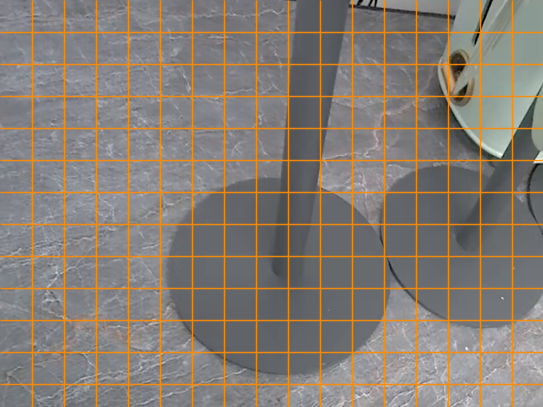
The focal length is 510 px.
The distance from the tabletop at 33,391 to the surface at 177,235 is 11.2 cm.
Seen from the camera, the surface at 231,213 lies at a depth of 38.0 cm.
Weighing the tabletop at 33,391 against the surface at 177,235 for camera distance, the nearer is the tabletop at 33,391.
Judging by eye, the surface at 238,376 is 31.4 cm from the camera.
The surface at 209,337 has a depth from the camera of 32.5 cm.
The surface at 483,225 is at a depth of 34.8 cm.
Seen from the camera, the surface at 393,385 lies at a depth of 31.1 cm.
